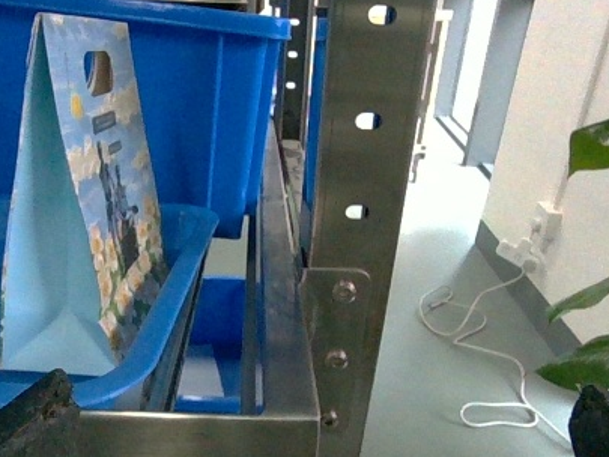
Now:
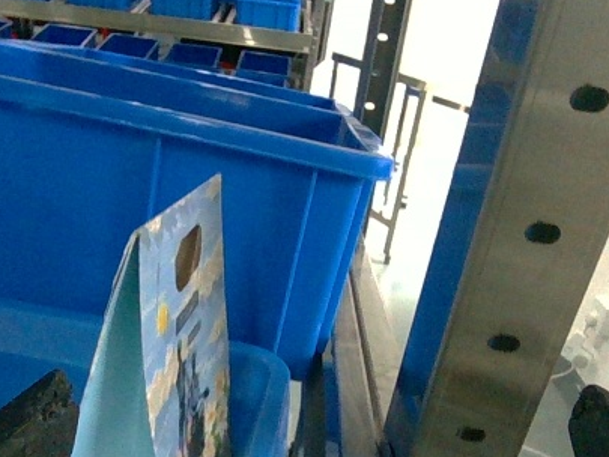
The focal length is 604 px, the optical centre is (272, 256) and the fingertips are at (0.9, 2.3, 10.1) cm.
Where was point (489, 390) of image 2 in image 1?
[365, 166]
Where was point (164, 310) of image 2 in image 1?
[77, 100]
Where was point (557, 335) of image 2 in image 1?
[410, 110]
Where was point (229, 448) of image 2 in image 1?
[165, 268]
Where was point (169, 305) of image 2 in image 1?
[82, 99]
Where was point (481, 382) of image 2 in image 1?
[357, 160]
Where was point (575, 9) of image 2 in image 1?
out of view
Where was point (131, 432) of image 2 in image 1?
[65, 210]
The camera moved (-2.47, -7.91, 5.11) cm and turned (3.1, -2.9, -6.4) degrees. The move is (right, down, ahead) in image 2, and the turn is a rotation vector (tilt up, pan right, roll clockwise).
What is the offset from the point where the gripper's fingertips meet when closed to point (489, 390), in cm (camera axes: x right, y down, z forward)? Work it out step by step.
Same point in image 1: (365, 166)
Lens distortion: small
With the camera's turn undone = (365, 166) rotated by (-3.1, 2.9, 6.4) degrees = (404, 211)
Parallax in y = 211 - 390 = -179 px
Pixels from centre = 211 - 256 = -45 px
Depth = (focal length * move down - pixels from centre * move ahead) / parallax = (604 * (-7.91) - (-45) * 5.11) / (-179) = (-4777.64 - (-229.95)) / (-179) = -4547.69 / (-179) = 25.4 cm
Right of the camera = (x - centre x) * depth / focal length = (489 - 272) * 25.4 / 604 = 9.1 cm
Down from the camera = (y - centre y) * depth / focal length = (390 - 256) * 25.4 / 604 = 5.6 cm
From the fingertips = (right, down, depth) - fingertips = (9.1, 5.6, 25.4) - (0.9, 2.3, 10.1) = (8.2, 3.3, 15.3) cm
Would the fingertips close on that exact spot? no
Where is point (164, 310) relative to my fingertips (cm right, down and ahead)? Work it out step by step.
Same point in image 1: (77, 100)
Lens distortion: small
With the camera's turn undone = (77, 100) rotated by (-3.1, 2.9, 6.4) degrees = (129, 118)
Parallax in y = 118 - 310 = -192 px
Pixels from centre = 118 - 256 = -138 px
Depth = (focal length * move down - pixels from centre * move ahead) / parallax = (604 * (-7.91) - (-138) * 5.11) / (-192) = (-4777.64 - (-705.18)) / (-192) = -4072.46 / (-192) = 21.2 cm
Right of the camera = (x - centre x) * depth / focal length = (164 - 272) * 21.2 / 604 = -3.8 cm
Down from the camera = (y - centre y) * depth / focal length = (310 - 256) * 21.2 / 604 = 1.9 cm
From the fingertips = (right, down, depth) - fingertips = (-3.8, 1.9, 21.2) - (0.9, 2.3, 10.1) = (-4.7, -0.4, 11.1) cm
Would the fingertips close on that exact spot? no
